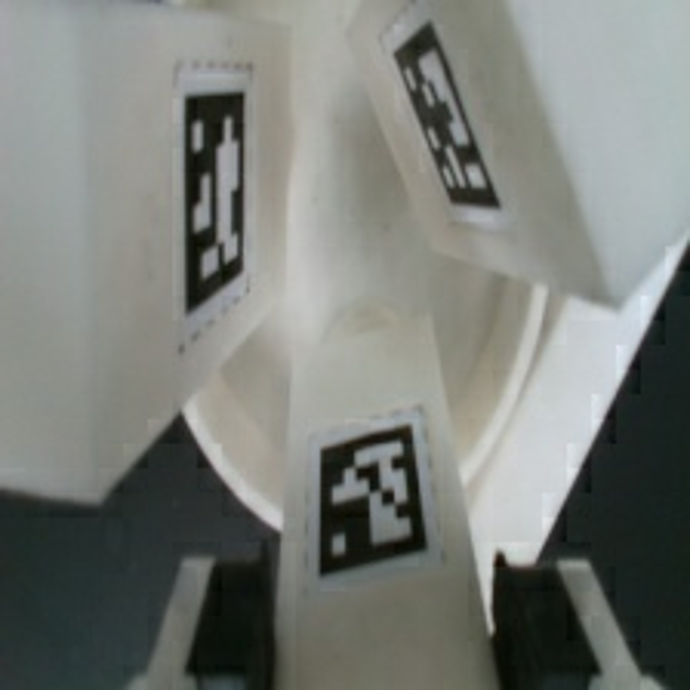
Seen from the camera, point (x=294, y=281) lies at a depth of 15.1 cm.
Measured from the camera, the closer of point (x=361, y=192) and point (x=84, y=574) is point (x=361, y=192).
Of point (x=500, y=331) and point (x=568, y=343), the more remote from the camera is point (x=500, y=331).
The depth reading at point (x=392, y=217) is 14.8 cm.
